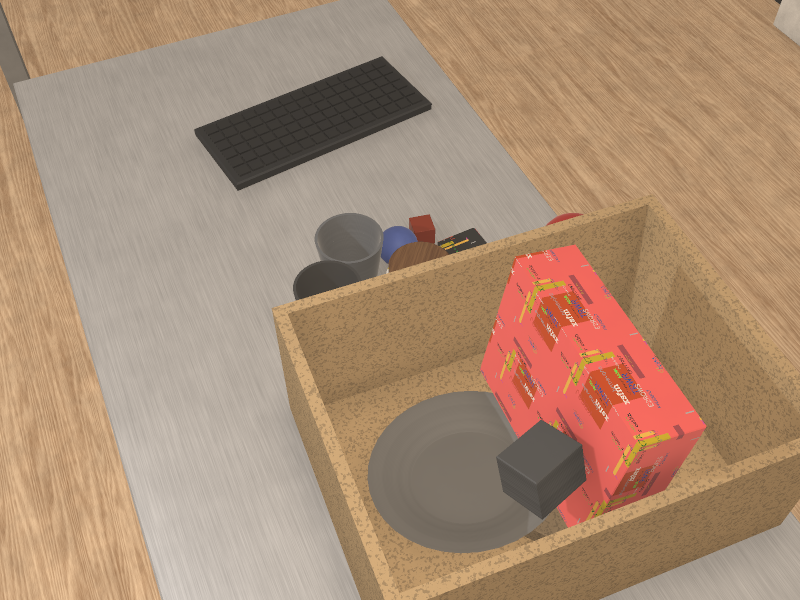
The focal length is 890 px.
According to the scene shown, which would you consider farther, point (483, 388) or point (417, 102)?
point (417, 102)

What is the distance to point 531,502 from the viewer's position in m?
0.722

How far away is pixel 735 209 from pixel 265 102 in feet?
4.689

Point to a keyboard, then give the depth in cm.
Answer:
[310, 122], 121.0 cm

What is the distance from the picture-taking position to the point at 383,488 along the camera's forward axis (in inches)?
33.52

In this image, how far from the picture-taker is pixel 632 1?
2.817 meters

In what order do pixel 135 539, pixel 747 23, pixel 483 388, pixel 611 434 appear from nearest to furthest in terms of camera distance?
pixel 611 434, pixel 483 388, pixel 135 539, pixel 747 23

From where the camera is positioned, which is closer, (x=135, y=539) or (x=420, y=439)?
(x=420, y=439)

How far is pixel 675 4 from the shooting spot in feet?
9.204

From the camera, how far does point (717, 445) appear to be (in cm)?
90.3

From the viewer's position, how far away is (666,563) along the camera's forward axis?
808 millimetres

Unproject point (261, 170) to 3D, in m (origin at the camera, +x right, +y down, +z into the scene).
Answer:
(-0.179, -0.168, 1.155)

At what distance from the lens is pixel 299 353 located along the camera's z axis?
780 millimetres

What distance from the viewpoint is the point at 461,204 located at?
113.4 centimetres

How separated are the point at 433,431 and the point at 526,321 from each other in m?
0.179

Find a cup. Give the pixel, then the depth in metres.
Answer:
(351, 242), 1.028 metres

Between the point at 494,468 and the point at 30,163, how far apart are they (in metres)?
1.902

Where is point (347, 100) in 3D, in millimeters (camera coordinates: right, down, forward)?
(-73, -278, 1243)

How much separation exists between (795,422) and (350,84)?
29.98 inches
